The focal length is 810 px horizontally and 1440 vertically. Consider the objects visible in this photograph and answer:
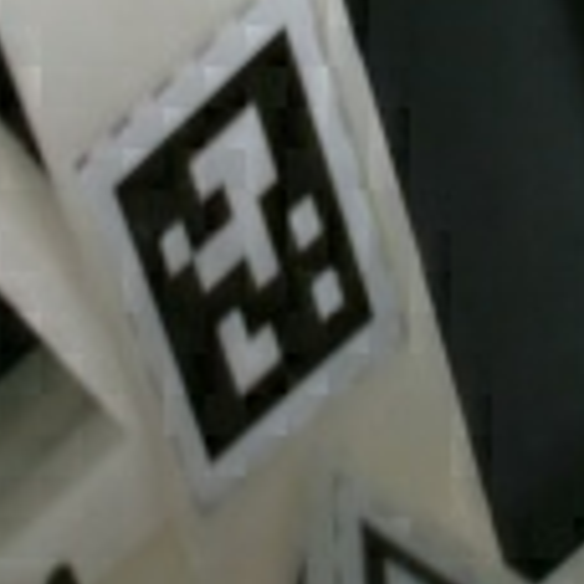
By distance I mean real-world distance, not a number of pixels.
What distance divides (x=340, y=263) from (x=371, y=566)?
0.060ft

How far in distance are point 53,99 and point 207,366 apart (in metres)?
0.022

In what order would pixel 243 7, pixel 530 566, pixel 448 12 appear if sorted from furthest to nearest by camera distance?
pixel 530 566, pixel 448 12, pixel 243 7

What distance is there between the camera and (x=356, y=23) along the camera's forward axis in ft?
0.586

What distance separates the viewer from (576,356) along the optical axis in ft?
0.642

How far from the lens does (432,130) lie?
0.603 feet

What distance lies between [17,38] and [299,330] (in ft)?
0.109

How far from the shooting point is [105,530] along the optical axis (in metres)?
0.099

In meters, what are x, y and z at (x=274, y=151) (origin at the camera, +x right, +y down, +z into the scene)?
(-0.002, -0.008, 0.083)

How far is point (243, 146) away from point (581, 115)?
12.5 centimetres

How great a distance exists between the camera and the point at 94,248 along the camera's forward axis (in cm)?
8.6

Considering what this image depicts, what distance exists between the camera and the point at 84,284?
0.302 feet

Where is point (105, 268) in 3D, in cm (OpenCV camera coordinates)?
(-2.0, -0.1, 8.6)

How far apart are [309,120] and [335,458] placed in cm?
2.2

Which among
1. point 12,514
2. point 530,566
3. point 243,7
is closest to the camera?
point 243,7

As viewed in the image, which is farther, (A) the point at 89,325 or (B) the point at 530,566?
(B) the point at 530,566

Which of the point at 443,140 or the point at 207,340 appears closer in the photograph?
the point at 207,340

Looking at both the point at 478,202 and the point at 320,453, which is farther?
the point at 478,202

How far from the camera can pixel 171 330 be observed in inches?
3.43

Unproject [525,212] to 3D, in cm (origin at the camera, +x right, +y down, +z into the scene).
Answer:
(5.5, -1.1, 18.8)

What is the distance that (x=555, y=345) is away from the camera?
195 millimetres

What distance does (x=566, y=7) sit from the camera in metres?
0.179
